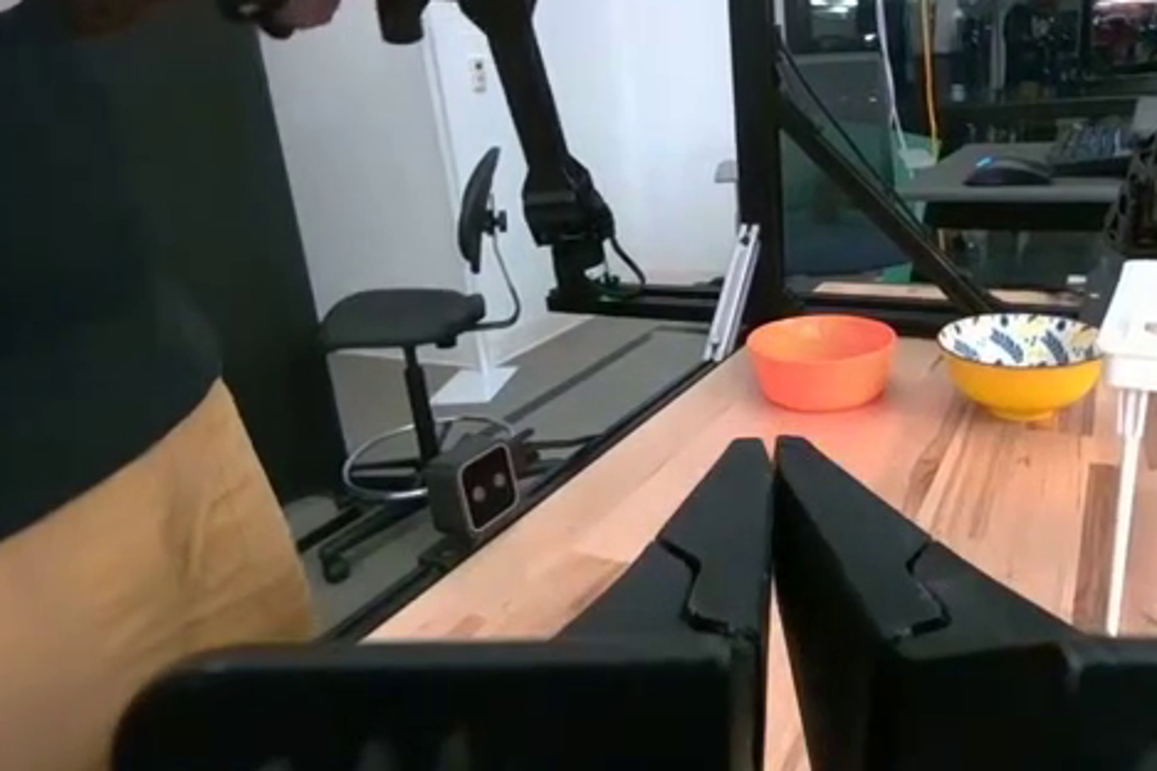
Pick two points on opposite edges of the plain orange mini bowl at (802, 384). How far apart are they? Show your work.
Physical span ≈ 10.8 cm
Edges: (752, 364), (891, 364)
Span in the image = 891 − 752 = 139 px
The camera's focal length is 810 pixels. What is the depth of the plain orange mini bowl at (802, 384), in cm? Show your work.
Depth = focal length × physical span / span in the image = 810 × 10.8 / 139 = 62.9 cm
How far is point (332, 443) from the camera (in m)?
2.228
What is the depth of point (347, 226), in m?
2.807
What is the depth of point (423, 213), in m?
2.695
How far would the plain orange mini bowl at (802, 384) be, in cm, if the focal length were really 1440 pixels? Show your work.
Depth = focal length × physical span / span in the image = 1440 × 10.8 / 139 = 111.9 cm
